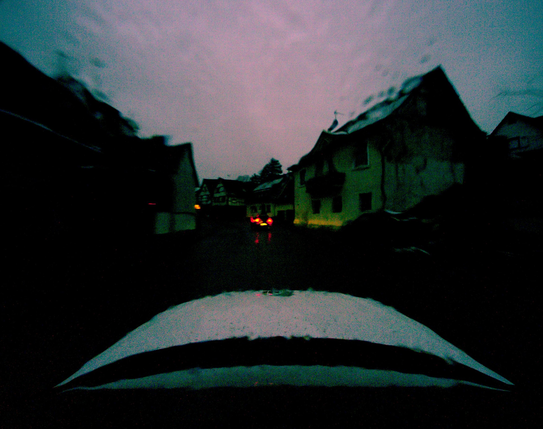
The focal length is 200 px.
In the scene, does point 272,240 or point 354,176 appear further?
point 354,176

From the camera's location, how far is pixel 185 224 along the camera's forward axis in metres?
12.6

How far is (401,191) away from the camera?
12.4m

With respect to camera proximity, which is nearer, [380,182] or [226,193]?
[380,182]

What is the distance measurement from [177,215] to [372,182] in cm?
1194

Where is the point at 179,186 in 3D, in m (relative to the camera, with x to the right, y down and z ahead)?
(-5.41, -1.50, 11.49)

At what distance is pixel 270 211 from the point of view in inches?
1435

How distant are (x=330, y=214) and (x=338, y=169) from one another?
3.65 m

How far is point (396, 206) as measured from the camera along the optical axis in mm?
12304

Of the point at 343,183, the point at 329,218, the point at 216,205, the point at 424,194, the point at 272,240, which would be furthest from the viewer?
the point at 216,205

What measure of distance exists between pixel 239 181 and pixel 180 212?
38.4m

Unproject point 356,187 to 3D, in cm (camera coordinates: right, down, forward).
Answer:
(576, -181, 1438)

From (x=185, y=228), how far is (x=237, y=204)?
1270 inches

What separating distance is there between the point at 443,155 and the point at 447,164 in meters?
0.66

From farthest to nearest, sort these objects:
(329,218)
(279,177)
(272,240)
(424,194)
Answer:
(279,177), (329,218), (424,194), (272,240)

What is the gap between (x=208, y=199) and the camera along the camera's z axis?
5488 centimetres

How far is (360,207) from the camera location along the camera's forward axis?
46.7 ft

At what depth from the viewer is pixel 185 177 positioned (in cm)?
1234

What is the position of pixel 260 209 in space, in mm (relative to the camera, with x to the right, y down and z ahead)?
(-2844, -755, 39263)

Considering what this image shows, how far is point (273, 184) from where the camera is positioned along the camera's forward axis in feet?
126

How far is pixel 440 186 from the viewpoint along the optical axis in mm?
13373

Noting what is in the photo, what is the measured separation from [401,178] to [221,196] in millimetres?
37826

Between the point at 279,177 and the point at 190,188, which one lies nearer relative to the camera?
the point at 190,188
